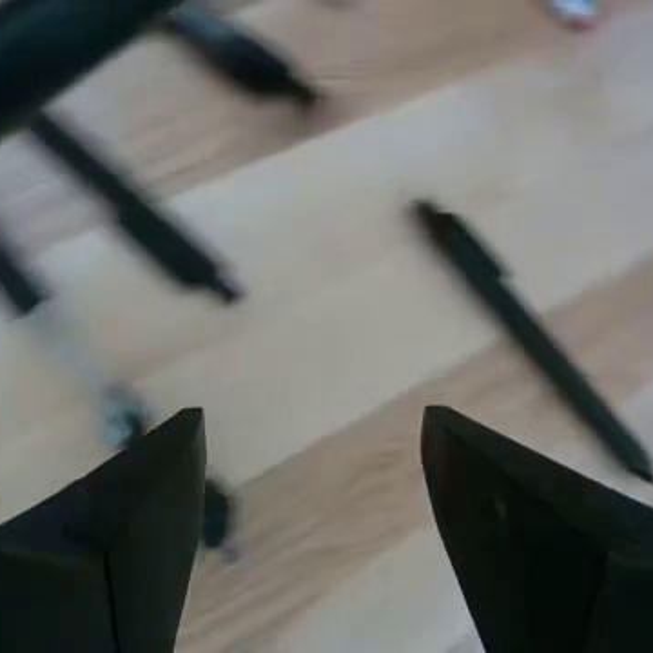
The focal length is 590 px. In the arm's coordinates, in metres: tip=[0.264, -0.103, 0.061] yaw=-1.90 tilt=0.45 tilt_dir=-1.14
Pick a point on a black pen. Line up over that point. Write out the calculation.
Black pen: pixel (447, 233)
Going straight down, the gripper lands at: (217, 383)
Offset right in the picture ≈ 0.077 m
Offset up in the picture ≈ 0.049 m
Picture right, in the arm's axes = (cos(yaw), sin(yaw)) = (cos(-1.90), sin(-1.90)) = (-0.323, -0.946)
Picture up, in the arm's axes = (-sin(yaw), cos(yaw)) = (0.946, -0.323)
Move = offset right × picture right + offset up × picture up = 0.077 × (-0.323, -0.946) + 0.049 × (0.946, -0.323) = (0.021, -0.089) m
New position = tip + move = (0.264, -0.103) + (0.021, -0.089) = (0.285, -0.192) m
Distance to move = √(0.021² + (-0.089)²) = 0.091 m
Lined up before moving (within 0.02 m)? 0.091 ≥ 0.02, so no
